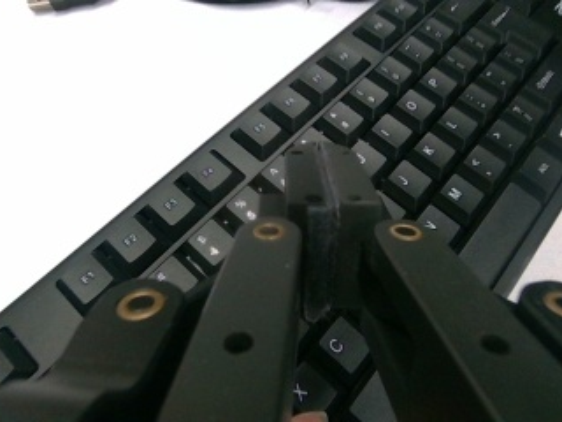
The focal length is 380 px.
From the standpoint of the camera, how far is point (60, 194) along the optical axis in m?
0.17

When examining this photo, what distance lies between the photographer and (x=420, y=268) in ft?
0.23

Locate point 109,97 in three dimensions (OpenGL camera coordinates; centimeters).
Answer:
(-8.6, 5.7, -19.2)

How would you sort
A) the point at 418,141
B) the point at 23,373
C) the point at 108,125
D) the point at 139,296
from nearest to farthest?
the point at 139,296, the point at 23,373, the point at 418,141, the point at 108,125

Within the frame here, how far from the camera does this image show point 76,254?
0.14 m

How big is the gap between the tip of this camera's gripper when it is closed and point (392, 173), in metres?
0.06

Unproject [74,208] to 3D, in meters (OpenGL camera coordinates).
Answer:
(-0.088, 0.001, -0.164)

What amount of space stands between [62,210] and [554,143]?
0.21m

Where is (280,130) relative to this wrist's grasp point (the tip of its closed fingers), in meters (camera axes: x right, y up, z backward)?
(-0.008, 0.028, -0.050)

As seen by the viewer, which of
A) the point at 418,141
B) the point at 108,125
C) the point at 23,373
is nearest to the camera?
the point at 23,373

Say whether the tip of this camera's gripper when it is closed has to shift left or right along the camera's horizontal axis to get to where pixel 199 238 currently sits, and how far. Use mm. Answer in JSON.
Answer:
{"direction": "left", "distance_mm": 36}

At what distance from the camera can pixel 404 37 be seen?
0.614ft

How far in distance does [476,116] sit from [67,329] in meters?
0.18

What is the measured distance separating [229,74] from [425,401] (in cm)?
18.0

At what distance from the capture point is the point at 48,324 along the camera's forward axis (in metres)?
0.13

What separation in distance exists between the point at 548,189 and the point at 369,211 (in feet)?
0.37

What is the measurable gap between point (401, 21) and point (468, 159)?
0.08 m

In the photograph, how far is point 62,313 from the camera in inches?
5.05

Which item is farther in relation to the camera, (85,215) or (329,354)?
(85,215)

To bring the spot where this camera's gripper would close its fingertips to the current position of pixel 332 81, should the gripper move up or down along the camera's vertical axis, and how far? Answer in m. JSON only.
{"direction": "up", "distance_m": 0.053}

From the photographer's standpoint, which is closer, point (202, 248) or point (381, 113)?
point (202, 248)

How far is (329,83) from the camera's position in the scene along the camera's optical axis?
0.554 feet

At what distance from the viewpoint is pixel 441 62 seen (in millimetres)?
177

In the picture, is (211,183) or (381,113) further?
(381,113)

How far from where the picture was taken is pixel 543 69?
178 mm

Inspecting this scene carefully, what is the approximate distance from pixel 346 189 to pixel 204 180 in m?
0.07

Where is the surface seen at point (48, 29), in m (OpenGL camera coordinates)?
(-0.129, 0.101, -0.214)
